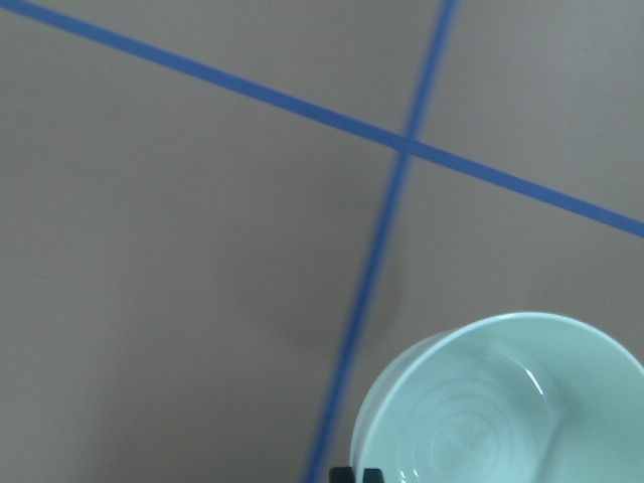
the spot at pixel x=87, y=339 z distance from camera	0.302 m
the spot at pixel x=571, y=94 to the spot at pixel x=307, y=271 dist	0.229 m
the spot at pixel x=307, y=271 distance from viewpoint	0.318 m
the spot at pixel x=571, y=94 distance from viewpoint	0.337 m
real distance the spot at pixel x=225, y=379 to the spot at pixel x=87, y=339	0.093 m
